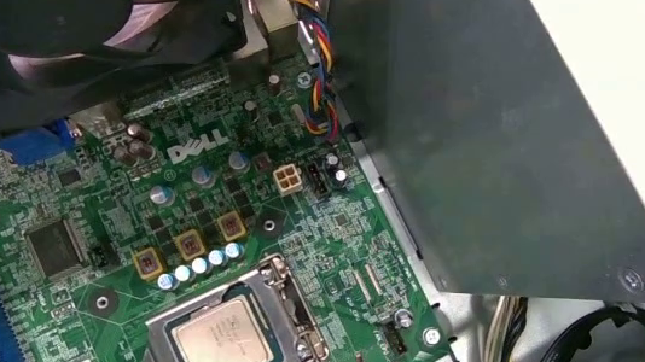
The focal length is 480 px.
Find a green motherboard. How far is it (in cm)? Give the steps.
Pixel: (88, 227)
Edge pixels: (22, 347), (375, 200)
Apparent span = √((375 - 22)² + (347 - 200)²) = 382 px
Actual span ≈ 15.8 cm
Distance = focal length · actual span / apparent span = 480 · 15.8 / 382 = 19.9 cm
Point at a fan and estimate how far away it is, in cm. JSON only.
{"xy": [69, 34], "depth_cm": 12.4}
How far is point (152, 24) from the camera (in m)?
0.156
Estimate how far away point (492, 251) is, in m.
0.153
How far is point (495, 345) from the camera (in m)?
0.212
